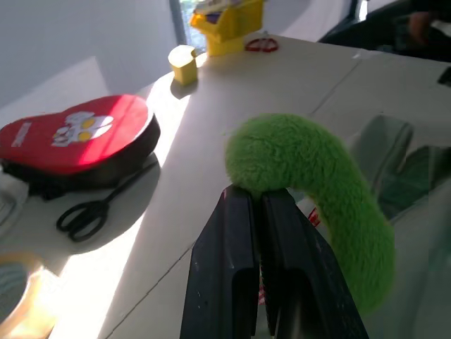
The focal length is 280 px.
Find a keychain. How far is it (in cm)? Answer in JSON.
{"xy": [311, 176], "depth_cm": 8.7}
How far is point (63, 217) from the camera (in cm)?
37.1
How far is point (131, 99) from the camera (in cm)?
46.5
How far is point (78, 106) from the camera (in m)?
0.464
